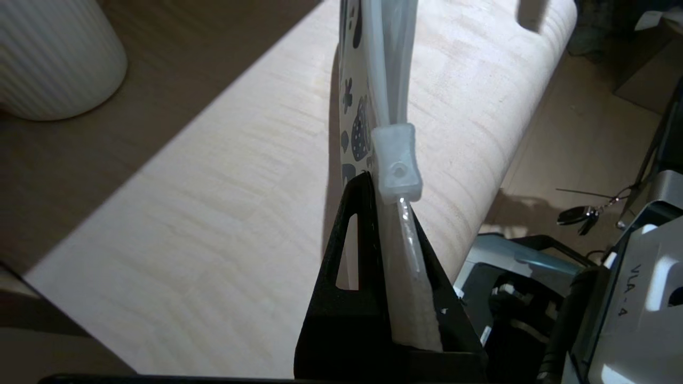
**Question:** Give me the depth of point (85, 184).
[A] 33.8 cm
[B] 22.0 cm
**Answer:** [B]

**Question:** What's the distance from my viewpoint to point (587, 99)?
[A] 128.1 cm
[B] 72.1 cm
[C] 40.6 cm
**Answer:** [A]

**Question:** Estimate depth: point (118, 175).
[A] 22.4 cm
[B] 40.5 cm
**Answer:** [A]

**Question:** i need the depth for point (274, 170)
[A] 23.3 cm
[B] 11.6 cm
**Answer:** [A]

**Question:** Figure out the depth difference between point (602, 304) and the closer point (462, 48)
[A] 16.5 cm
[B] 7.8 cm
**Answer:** [B]

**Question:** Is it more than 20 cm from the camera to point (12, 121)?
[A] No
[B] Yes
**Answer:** [B]

